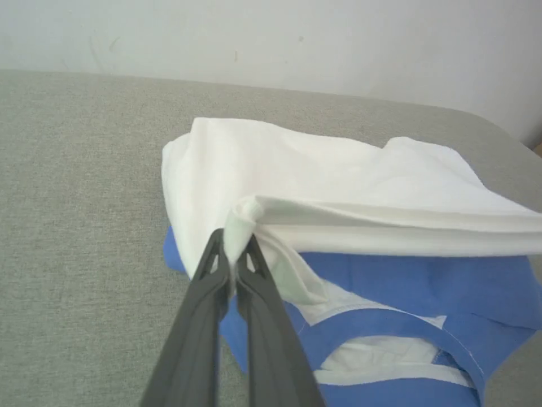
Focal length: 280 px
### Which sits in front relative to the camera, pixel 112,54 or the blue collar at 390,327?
blue collar at 390,327

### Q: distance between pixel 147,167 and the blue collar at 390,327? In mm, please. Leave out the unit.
229

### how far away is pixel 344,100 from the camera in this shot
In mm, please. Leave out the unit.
459

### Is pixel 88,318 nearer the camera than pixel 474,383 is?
yes

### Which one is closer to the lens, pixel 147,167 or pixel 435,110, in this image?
pixel 147,167

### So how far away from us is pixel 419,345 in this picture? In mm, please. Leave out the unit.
205

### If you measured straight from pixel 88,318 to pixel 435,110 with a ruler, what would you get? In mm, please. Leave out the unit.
614

